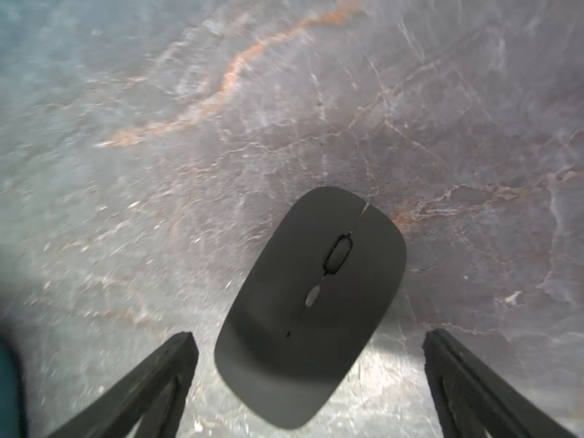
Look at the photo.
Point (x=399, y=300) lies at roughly 11.3 cm from the camera.
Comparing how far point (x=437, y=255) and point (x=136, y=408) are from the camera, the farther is point (x=437, y=255).
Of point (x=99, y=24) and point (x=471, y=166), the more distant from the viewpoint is point (x=99, y=24).
